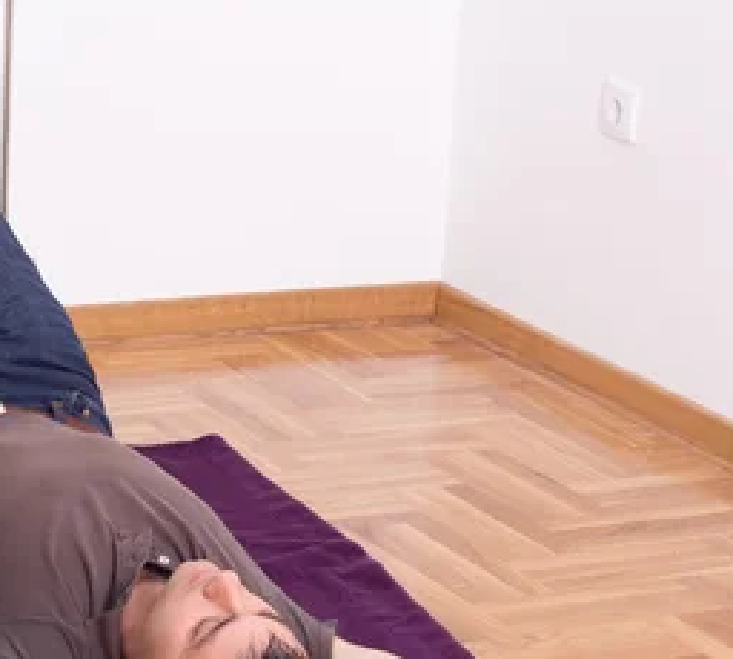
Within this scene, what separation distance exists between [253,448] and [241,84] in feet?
2.66

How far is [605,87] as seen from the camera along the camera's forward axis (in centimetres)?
443

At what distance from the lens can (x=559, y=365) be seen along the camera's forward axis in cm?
457

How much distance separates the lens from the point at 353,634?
329 cm

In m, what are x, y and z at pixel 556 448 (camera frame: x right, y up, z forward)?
(0.31, -0.19, 4.19)

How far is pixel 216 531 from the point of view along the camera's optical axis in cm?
301

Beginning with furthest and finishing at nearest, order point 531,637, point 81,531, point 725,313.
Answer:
point 725,313 > point 531,637 > point 81,531

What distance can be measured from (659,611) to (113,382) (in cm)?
118

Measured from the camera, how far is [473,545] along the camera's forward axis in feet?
12.2

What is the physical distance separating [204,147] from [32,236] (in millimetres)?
356

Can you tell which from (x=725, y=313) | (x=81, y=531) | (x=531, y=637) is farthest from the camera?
(x=725, y=313)

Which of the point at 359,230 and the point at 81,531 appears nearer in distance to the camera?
the point at 81,531

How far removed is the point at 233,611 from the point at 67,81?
1.87 metres

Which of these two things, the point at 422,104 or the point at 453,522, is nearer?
the point at 453,522

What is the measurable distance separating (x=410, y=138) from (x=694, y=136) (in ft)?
2.33

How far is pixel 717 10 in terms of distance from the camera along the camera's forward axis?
4158 millimetres

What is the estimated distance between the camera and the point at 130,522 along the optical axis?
9.55 ft

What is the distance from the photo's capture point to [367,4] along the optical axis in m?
4.66

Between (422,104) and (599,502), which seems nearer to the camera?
(599,502)

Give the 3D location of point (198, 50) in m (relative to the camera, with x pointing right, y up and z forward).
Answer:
(-0.29, 0.49, 4.49)

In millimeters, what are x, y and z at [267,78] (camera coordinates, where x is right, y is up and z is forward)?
(-176, 446, 4580)

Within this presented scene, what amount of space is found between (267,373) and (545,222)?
23.0 inches

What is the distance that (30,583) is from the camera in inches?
111
